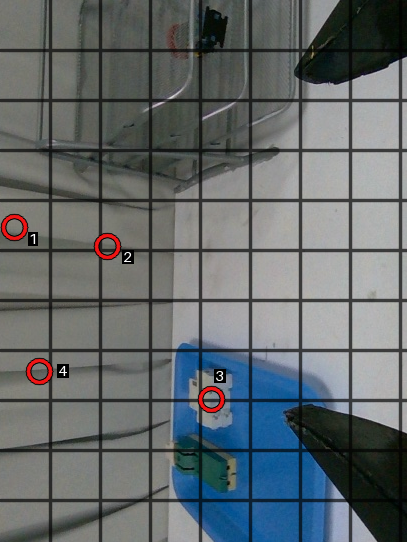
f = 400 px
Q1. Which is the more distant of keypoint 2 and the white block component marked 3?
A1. keypoint 2

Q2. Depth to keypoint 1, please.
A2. 59.4 cm

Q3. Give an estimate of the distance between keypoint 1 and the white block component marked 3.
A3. 38.3 cm

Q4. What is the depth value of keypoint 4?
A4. 61.5 cm

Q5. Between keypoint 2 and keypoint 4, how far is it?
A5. 23.0 cm

